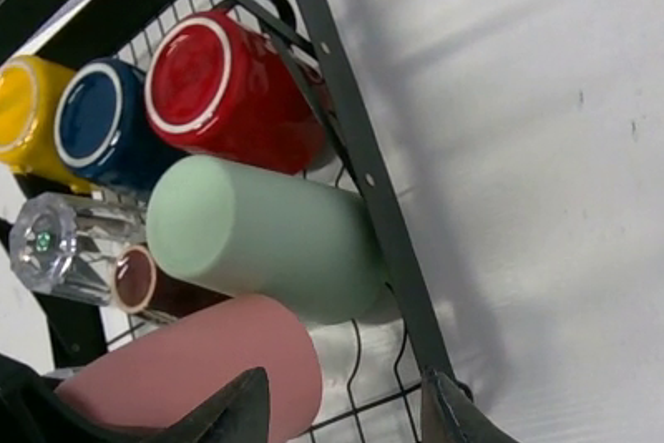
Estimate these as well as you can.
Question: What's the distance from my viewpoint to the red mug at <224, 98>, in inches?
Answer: Approximately 14.4 inches.

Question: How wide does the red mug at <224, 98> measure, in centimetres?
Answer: Approximately 7.7 centimetres.

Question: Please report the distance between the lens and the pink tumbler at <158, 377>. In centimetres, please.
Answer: Approximately 25.9 centimetres.

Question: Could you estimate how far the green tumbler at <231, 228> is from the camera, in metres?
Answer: Approximately 0.300 metres.

